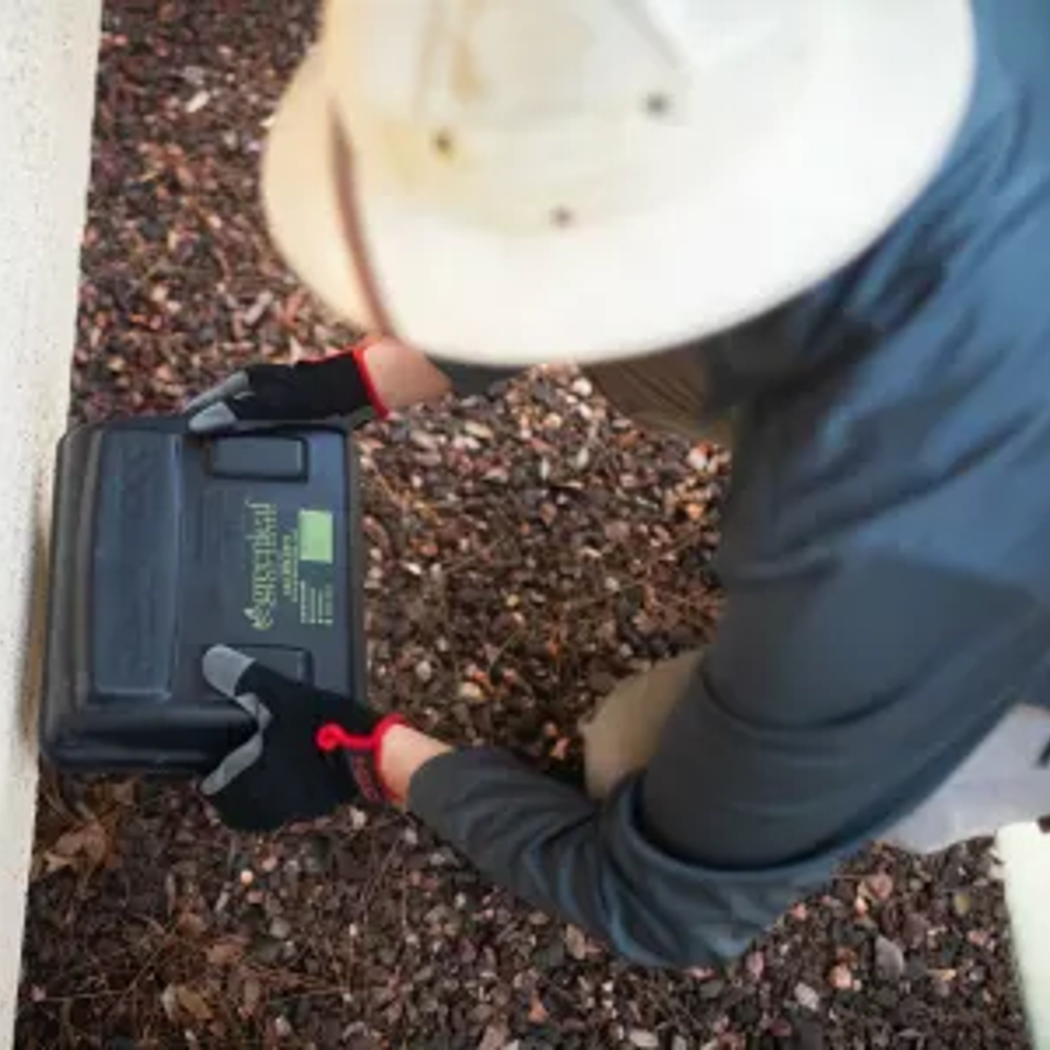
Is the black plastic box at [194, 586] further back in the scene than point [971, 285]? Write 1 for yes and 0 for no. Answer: 1
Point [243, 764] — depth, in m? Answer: 1.883 meters
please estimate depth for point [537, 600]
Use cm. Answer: 212.0 centimeters
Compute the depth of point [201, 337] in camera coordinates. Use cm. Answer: 218.8 centimeters
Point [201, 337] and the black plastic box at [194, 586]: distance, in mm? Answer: 347 millimeters
